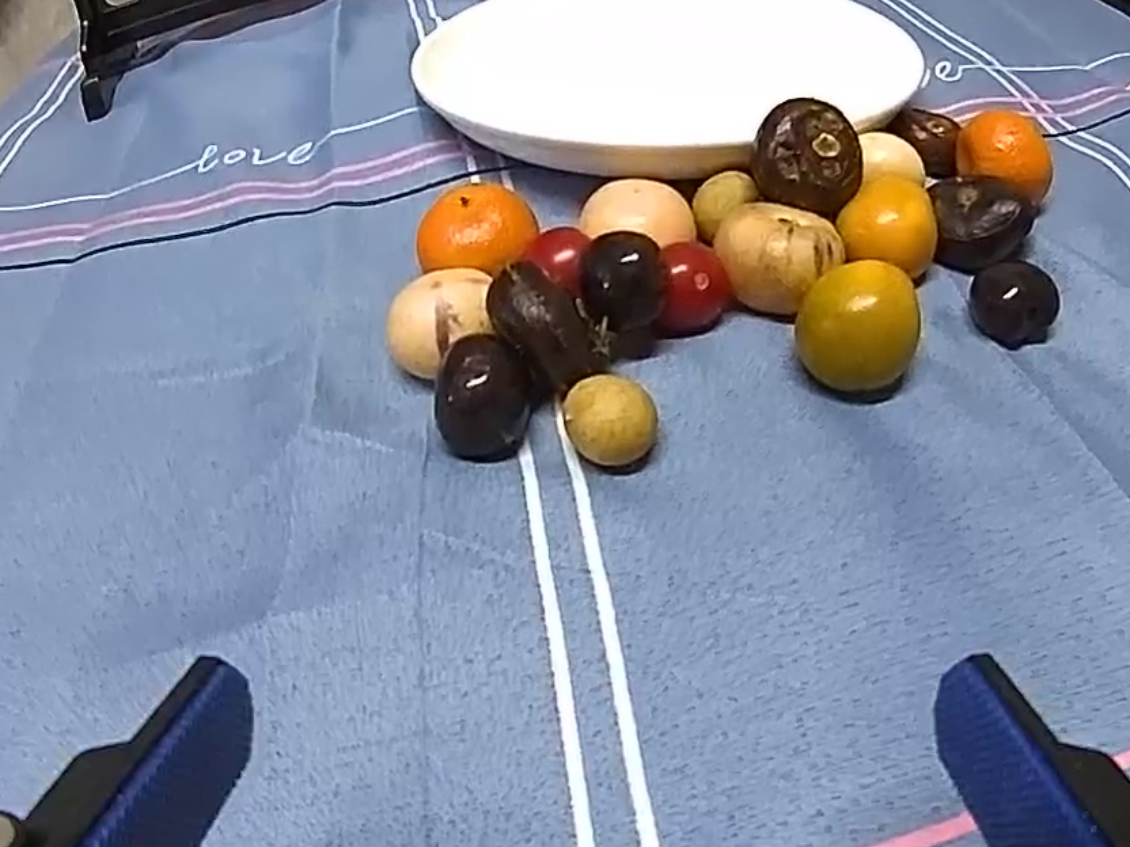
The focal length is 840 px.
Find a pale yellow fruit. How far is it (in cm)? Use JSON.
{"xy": [436, 310], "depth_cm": 25.6}
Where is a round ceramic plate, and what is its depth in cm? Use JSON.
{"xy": [617, 71], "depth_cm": 42.2}
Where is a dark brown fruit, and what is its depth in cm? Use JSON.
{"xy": [806, 163], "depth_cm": 27.8}
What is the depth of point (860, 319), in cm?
23.6
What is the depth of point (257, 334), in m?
0.289
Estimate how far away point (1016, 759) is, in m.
0.083
